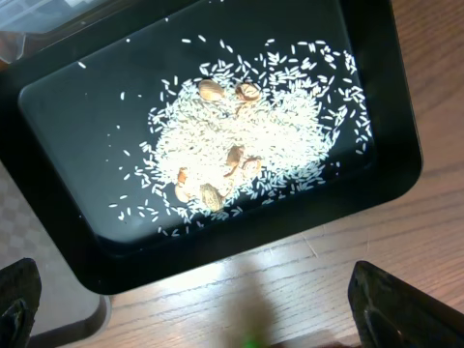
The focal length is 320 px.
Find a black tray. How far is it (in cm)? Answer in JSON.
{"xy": [48, 105], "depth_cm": 24.5}
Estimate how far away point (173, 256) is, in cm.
26.7
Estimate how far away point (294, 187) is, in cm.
26.1
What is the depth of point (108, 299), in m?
0.31
